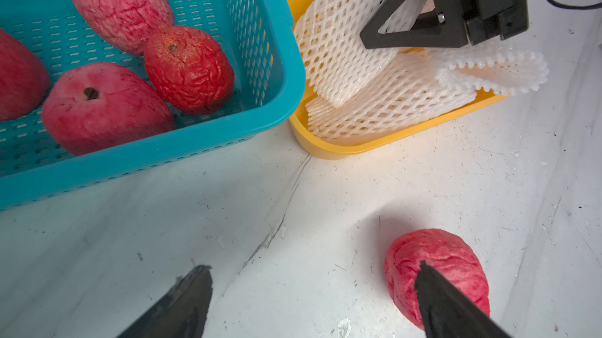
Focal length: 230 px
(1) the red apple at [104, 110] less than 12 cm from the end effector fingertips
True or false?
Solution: False.
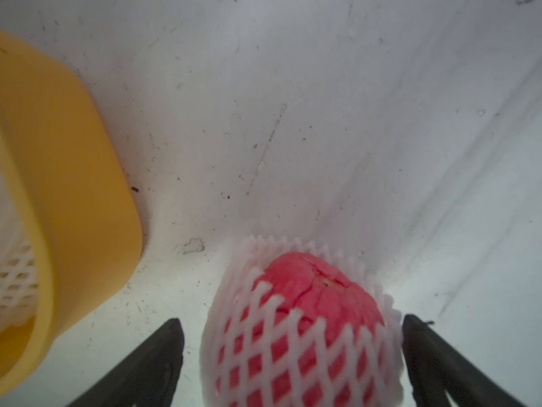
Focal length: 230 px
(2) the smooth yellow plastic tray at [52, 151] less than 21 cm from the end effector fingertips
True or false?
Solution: True.
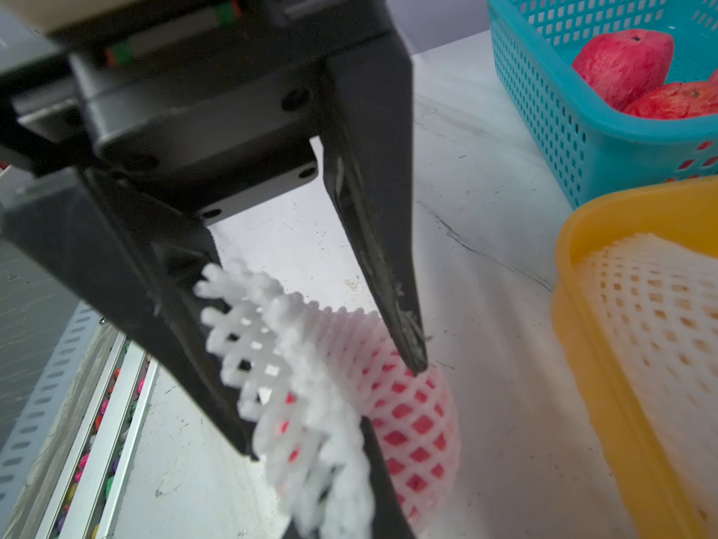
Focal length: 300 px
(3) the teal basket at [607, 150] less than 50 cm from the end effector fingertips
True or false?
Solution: True.
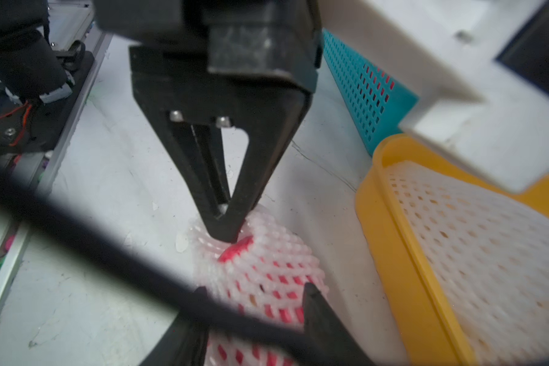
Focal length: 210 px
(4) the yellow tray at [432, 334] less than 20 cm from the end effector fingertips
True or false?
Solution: True.
